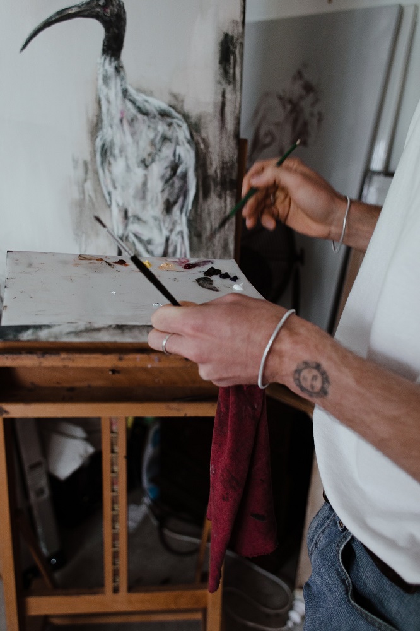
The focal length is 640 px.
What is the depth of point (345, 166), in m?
1.274
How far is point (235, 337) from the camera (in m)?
0.625
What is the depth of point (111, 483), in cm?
102.4
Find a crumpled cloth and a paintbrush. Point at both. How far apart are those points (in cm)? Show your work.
Crumpled cloth: pixel (241, 478), depth: about 77.3 cm
Paintbrush: pixel (250, 193), depth: about 85.5 cm
Offset across the image: about 35.8 cm
Depth offset = 85.5 - 77.3 = 8.2 cm
Total distance = sqrt(offset across the image^2 + depth offset^2) = sqrt(35.8^2 + 8.2^2) = 36.7 cm
